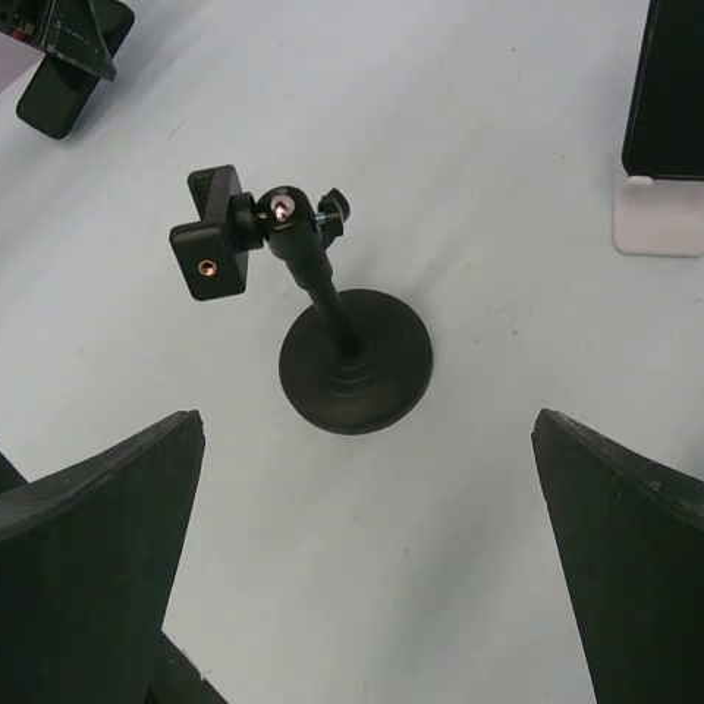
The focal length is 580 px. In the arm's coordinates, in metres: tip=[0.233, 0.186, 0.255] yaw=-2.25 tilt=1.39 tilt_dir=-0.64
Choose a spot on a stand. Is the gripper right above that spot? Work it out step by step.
Stand: at (357, 355)
Spot straight below the gripper: (438, 565)
Gap right in the picture: about -0.047 m
Gap up in the picture: about 0.138 m
Picture right, in the arm's axes = (cos(yaw), sin(yaw)) = (cos(-2.25), sin(-2.25)) = (-0.628, -0.778)
Picture up, in the arm's axes = (-sin(yaw), cos(yaw)) = (0.778, -0.628)
Move = gap right * picture right + gap up * picture up = -0.047 * (-0.628, -0.778) + 0.138 * (0.778, -0.628) = (0.137, -0.050) m
New position = tip + move = (0.233, 0.186) + (0.137, -0.050) = (0.370, 0.136) m
Length of the move = sqrt(0.137^2 + (-0.050)^2) = 0.146 m
Lined up (within 0.02 m)? 0.146 >= 0.02, so no
